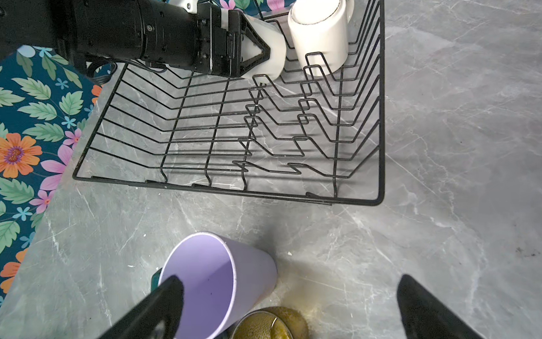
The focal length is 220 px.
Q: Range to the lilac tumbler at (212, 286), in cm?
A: Roughly 27.3 centimetres.
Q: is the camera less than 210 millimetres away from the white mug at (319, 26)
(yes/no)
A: No.
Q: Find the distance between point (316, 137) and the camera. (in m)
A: Roughly 0.344 metres.
